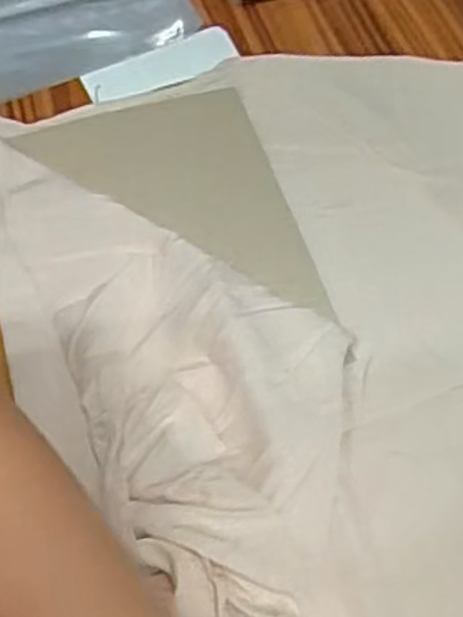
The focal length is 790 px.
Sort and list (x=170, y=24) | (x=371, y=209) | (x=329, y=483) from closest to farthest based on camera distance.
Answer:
(x=329, y=483) → (x=371, y=209) → (x=170, y=24)

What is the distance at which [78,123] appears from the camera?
0.608 meters

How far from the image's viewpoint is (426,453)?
1.453 ft

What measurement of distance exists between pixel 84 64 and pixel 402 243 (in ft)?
1.026

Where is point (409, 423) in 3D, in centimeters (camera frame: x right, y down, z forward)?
(10.6, 6.8, 45.7)

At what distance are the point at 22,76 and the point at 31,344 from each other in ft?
0.912

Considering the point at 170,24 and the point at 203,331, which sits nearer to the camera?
the point at 203,331

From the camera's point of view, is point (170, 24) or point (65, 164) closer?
point (65, 164)

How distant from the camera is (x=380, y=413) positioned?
18.22 inches

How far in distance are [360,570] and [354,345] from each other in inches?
5.57

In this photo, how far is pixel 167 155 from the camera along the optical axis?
595mm

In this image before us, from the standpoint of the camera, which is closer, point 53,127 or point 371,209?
point 371,209

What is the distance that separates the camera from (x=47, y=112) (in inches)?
24.25

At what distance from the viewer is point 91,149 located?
0.597 metres

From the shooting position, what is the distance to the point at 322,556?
0.401 metres

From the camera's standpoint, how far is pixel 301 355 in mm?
462

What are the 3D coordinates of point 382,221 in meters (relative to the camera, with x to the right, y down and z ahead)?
(0.104, -0.060, 0.543)

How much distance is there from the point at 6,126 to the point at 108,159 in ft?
0.267

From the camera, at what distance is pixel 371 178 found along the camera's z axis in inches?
22.11

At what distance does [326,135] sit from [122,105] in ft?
0.518

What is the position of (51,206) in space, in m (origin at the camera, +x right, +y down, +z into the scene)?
(-0.119, -0.067, 0.549)

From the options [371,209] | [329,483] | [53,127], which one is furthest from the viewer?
[53,127]

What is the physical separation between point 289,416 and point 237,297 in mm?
82
